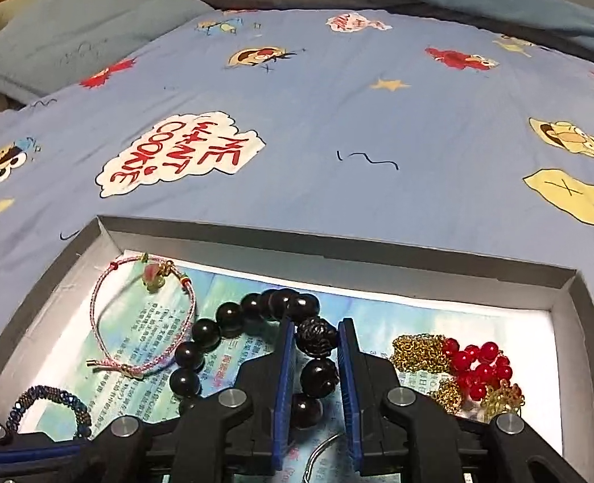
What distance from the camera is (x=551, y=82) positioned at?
0.424 metres

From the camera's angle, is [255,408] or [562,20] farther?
[562,20]

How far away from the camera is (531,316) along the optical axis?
0.151 meters

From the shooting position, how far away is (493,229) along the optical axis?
0.207 metres

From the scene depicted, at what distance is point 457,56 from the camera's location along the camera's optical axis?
1.647ft

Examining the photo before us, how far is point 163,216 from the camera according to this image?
0.252m

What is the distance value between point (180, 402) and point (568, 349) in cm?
18.9

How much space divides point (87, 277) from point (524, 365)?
0.866ft

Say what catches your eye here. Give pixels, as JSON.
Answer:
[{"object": "pink cord bracelet", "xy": [144, 322]}]

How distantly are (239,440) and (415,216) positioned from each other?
7.51 inches

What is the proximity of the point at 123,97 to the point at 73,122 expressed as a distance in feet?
0.285

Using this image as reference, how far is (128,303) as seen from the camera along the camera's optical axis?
0.196 meters

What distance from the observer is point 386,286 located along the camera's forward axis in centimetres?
17.4

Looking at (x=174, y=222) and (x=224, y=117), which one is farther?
(x=224, y=117)

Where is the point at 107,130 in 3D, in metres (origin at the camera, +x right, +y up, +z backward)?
(-0.237, 0.137, -0.375)

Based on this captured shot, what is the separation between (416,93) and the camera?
14.96 inches

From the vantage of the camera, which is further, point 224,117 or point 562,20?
point 562,20

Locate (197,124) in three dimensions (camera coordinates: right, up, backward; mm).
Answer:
(-107, 125, -352)
